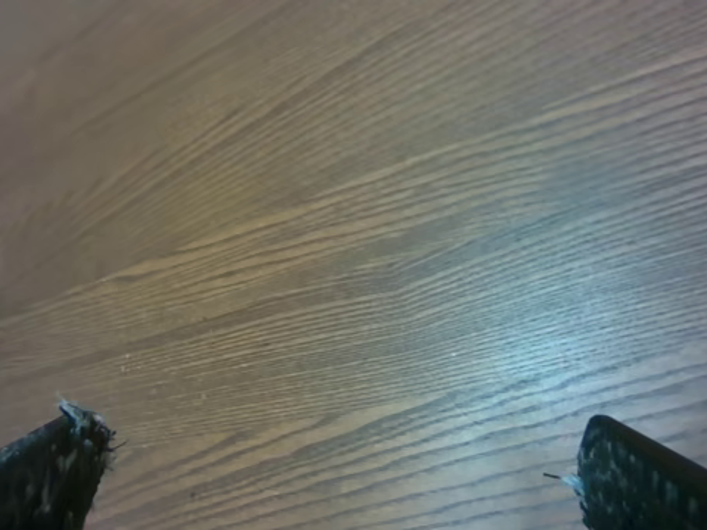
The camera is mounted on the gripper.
Determine whether the surface at (x=581, y=93) or the surface at (x=414, y=99) is closer to the camera. Tell me briefly. Answer: The surface at (x=581, y=93), by the look of it.
Range to the surface at (x=684, y=187), in cm? Answer in a sentence. Answer: I'd estimate 25.9 cm.
Check whether the distance from the camera to the surface at (x=50, y=218) exceeds 94 cm. Answer: No
What's the depth to the surface at (x=451, y=203), in cm? Tell me briefly. Answer: Approximately 31.8 cm.
camera to the surface at (x=75, y=457) distance pls
Report lengths in cm. Tell me briefly. Answer: Close to 8.0 cm.
what is distance between the surface at (x=451, y=203) and the surface at (x=120, y=162)
Report lengths in cm. Tell me briefly. Answer: Looks like 36.7 cm.
